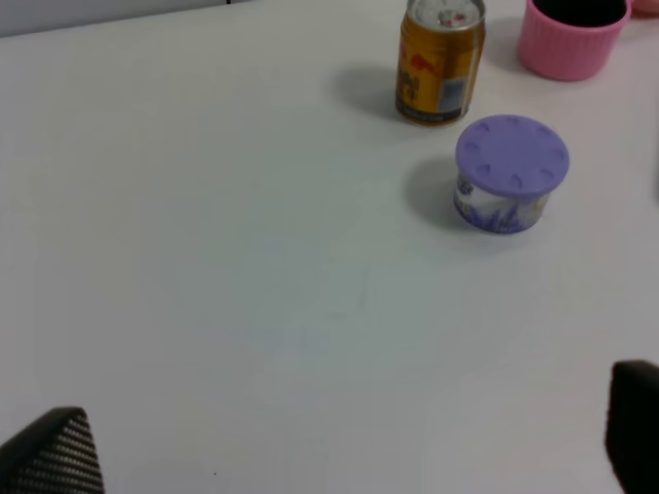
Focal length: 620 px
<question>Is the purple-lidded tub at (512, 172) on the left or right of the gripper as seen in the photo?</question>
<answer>right</answer>
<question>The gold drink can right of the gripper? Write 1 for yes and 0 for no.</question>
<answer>1</answer>
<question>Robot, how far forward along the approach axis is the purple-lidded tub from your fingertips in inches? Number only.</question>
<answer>12.5</answer>
